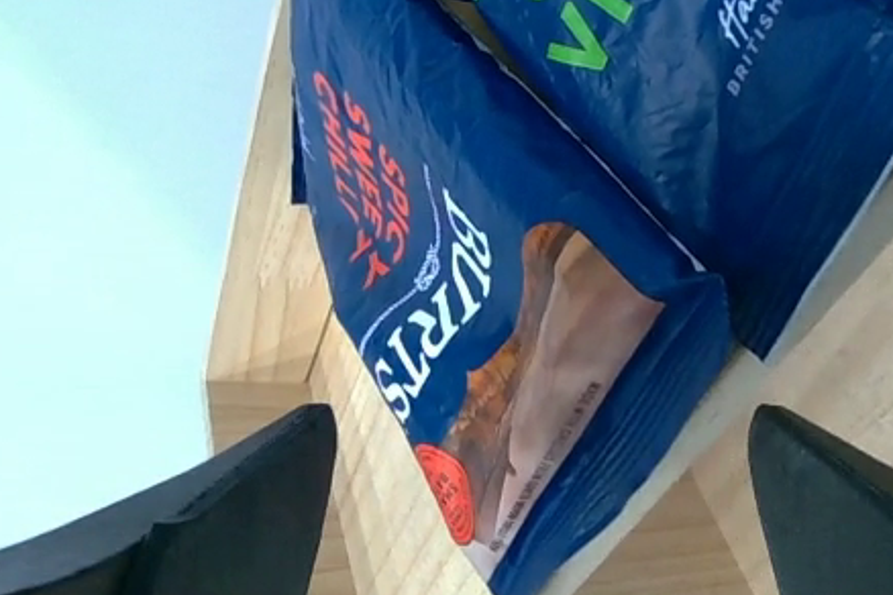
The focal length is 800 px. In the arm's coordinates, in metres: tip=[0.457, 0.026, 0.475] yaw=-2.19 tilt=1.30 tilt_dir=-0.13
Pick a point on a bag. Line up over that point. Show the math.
Bag: pixel (533, 327)
Going straight down, the gripper lands at: (637, 424)
Offset right in the picture ~ -0.015 m
Offset up in the picture ~ 0.021 m
Picture right, in the arm's axes = (cos(yaw), sin(yaw)) = (cos(-2.19), sin(-2.19)) = (-0.580, -0.814)
Picture up, in the arm's axes = (-sin(yaw), cos(yaw)) = (0.814, -0.580)
Move = offset right * picture right + offset up * picture up = -0.015 * (-0.580, -0.814) + 0.021 * (0.814, -0.580) = (0.026, 0.000) m
Goal = tip + move = (0.457, 0.026) + (0.026, 0.000) = (0.483, 0.026) m
Length of the move = sqrt(0.026**2 + 0.000**2) = 0.026 m
Lined up already (within 0.02 m)? 0.026 >= 0.02, so no
